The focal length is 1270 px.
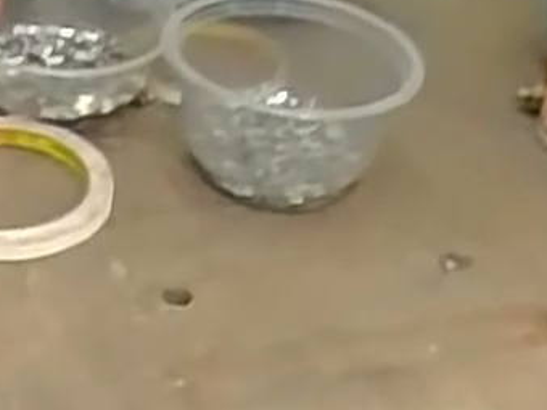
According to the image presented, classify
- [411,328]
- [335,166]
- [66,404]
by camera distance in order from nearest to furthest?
[66,404]
[411,328]
[335,166]

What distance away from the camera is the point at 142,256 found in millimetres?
537

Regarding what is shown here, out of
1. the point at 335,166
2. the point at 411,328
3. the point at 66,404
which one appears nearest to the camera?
the point at 66,404

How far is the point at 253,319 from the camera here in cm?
50.6

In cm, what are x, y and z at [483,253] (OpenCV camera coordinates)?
(9.4, 2.2, 57.1)

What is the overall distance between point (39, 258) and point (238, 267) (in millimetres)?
83

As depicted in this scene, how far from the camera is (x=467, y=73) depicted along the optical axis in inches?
28.81

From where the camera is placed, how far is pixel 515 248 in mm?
579

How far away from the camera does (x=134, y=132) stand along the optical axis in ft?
2.039

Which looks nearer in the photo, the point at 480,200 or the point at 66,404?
the point at 66,404

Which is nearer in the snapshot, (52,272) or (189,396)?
(189,396)

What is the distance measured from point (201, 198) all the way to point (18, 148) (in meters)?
0.089

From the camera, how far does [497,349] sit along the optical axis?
0.519m

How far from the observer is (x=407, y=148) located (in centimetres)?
63.8

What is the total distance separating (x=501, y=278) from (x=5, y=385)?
221mm

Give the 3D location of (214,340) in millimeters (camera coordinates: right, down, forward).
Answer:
(-23, 53, 495)

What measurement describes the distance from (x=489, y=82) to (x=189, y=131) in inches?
8.10

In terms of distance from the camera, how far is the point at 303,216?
565 millimetres

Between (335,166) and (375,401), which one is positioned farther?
(335,166)

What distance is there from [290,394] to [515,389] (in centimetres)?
9.3

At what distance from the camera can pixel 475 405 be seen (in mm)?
485

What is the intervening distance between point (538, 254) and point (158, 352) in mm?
189

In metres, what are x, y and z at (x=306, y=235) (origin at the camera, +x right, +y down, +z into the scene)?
(0.014, 0.013, 0.557)
